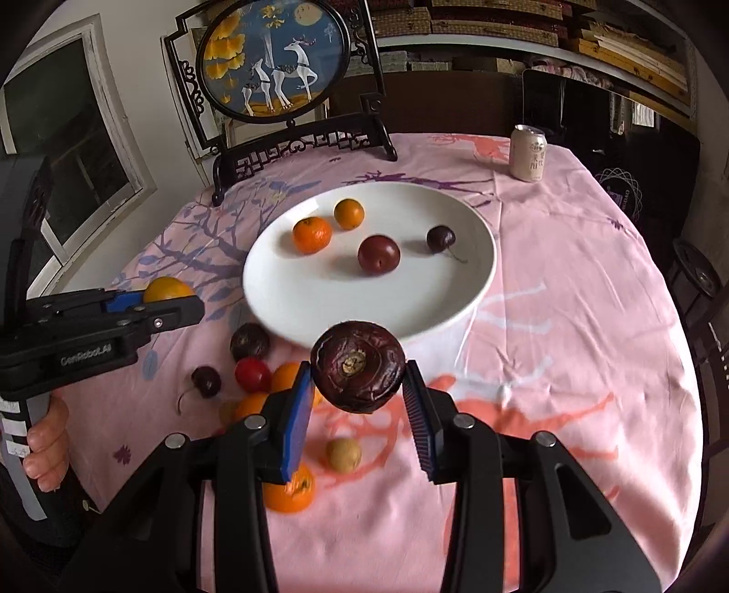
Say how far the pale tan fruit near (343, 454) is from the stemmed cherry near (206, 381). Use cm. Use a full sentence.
The segment joining the pale tan fruit near (343, 454) and the stemmed cherry near (206, 381) has a length of 13.4 cm.
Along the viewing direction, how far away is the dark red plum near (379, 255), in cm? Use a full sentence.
From the viewpoint of this photo, the dark red plum near (379, 255) is 25.4 cm away.
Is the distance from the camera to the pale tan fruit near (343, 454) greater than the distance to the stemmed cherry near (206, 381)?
No
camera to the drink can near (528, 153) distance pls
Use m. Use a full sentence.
From the lens, the drink can near (528, 153) is about 0.346 m away.
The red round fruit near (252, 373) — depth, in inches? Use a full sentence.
From the viewpoint of this photo, the red round fruit near (252, 373) is 8.0 in away.
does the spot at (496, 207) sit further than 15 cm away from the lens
Yes
